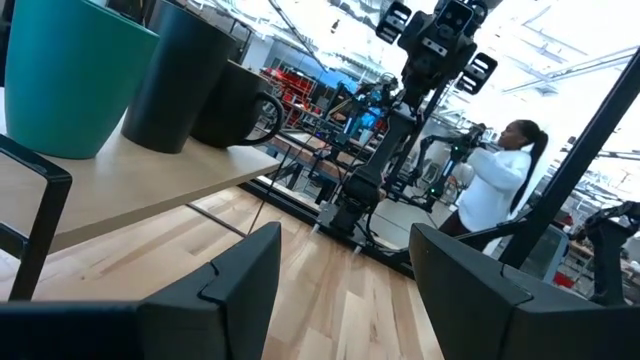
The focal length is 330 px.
### In this image, how far are the gripper's fingertips from the black cup at (232, 110)? Round it. Use a full sentence.
The Euclidean distance from the gripper fingertips to the black cup at (232, 110) is 35 cm.

